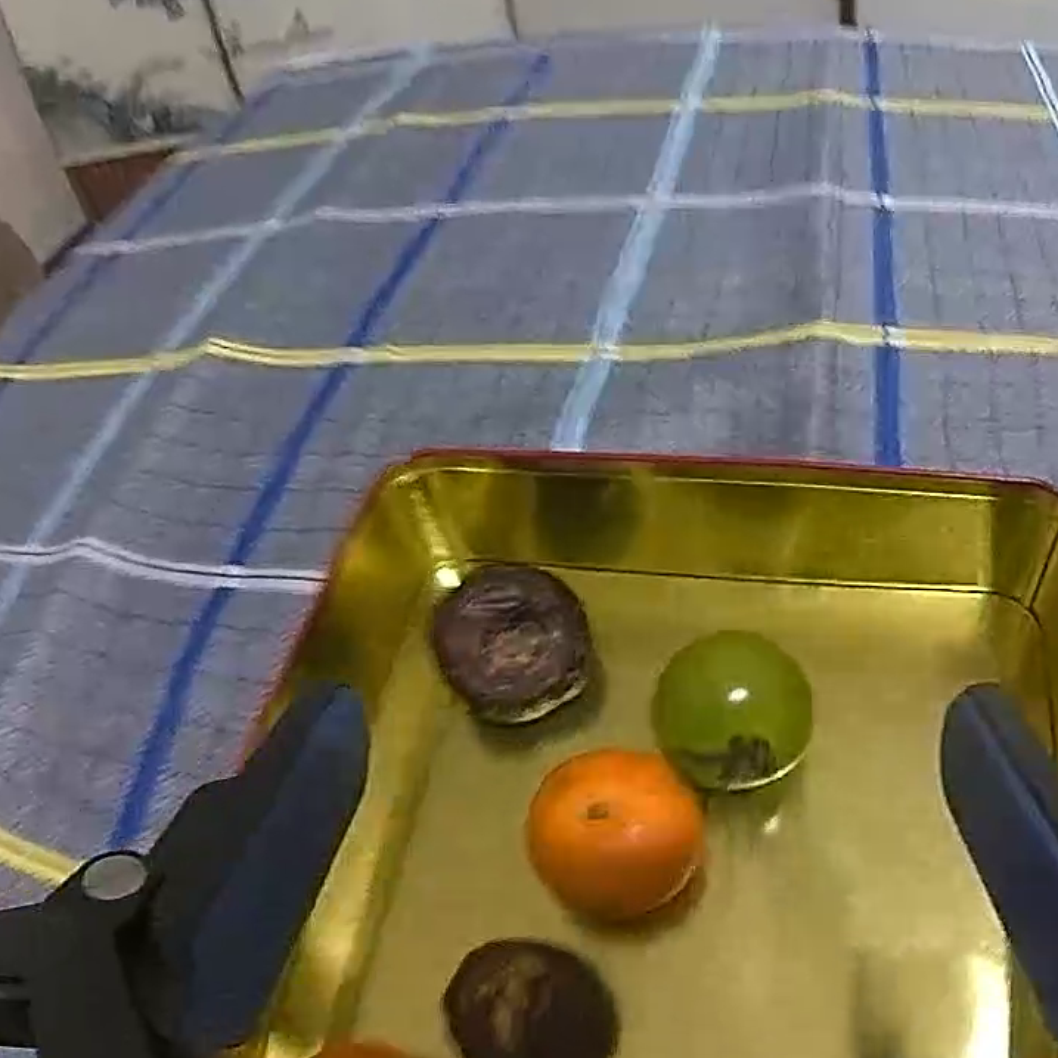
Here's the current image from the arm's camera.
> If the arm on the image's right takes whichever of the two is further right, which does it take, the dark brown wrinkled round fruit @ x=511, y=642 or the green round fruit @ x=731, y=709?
the green round fruit
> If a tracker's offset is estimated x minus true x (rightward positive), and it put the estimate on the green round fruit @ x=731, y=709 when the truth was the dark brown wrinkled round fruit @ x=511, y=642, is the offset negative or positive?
positive
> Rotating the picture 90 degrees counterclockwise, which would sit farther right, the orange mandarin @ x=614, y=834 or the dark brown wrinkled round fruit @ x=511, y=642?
the orange mandarin
